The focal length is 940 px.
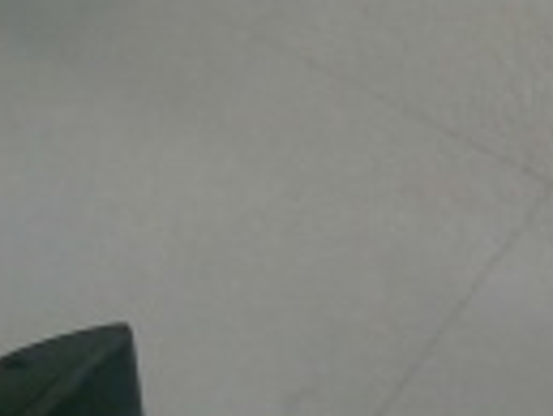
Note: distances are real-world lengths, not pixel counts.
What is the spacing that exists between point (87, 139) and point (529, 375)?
0.452ft

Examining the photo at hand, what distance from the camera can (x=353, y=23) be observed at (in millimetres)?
256

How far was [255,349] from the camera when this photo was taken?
8.43 inches

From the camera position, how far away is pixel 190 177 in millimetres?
248

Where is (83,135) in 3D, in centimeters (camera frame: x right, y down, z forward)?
(-4.8, -1.8, 26.9)

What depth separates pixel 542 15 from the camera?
0.234 m

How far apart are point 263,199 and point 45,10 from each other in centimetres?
10.4

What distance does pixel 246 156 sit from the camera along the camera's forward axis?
24.5 centimetres

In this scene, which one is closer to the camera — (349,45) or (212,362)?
(212,362)

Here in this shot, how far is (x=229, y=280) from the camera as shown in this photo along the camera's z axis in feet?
0.744

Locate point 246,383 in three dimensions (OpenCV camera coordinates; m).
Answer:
(-0.006, 0.039, 0.210)

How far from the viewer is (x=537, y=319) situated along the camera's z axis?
0.191 m

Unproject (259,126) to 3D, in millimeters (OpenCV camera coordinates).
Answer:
(-3, -20, 248)

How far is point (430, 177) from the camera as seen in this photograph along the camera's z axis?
221mm

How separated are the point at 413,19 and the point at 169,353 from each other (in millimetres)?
105

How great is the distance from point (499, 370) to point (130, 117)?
0.126 meters

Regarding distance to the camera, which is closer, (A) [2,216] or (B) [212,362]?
(B) [212,362]

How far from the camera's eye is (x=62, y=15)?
298mm
